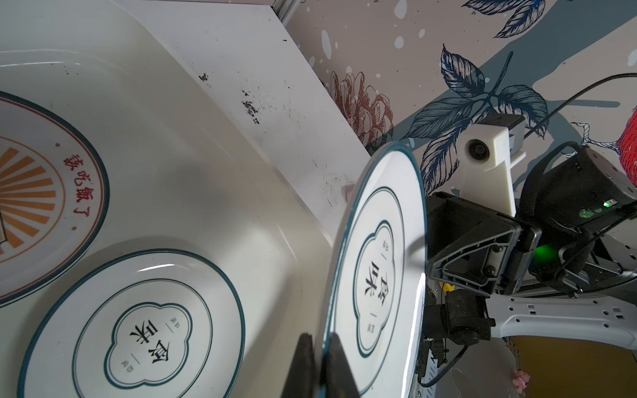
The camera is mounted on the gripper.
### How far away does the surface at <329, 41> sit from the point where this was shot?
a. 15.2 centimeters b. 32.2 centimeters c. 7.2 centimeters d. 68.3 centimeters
d. 68.3 centimeters

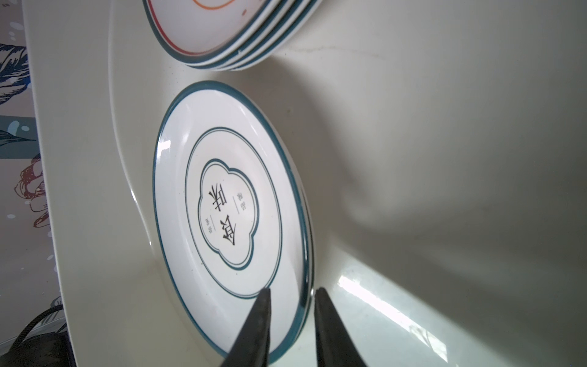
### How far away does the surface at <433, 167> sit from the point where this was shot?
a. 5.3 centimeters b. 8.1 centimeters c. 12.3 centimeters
b. 8.1 centimeters

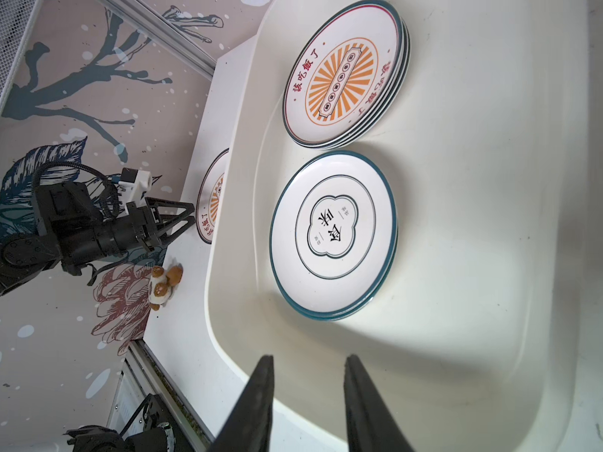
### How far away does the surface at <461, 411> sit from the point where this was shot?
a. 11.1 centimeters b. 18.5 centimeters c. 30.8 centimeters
b. 18.5 centimeters

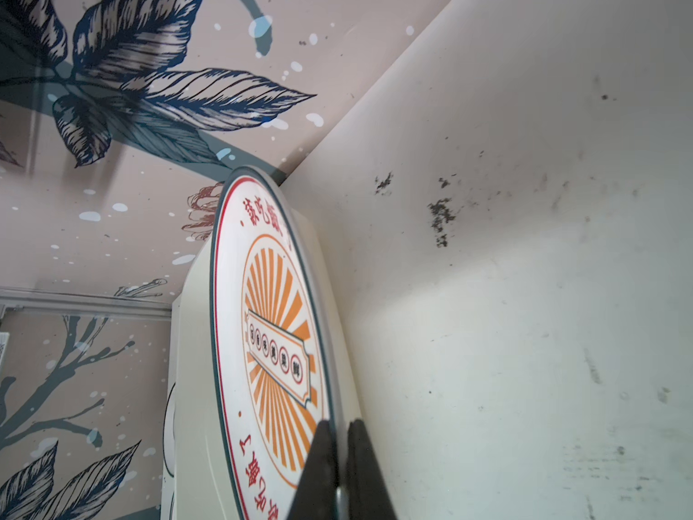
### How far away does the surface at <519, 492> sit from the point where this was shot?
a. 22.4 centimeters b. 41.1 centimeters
a. 22.4 centimeters

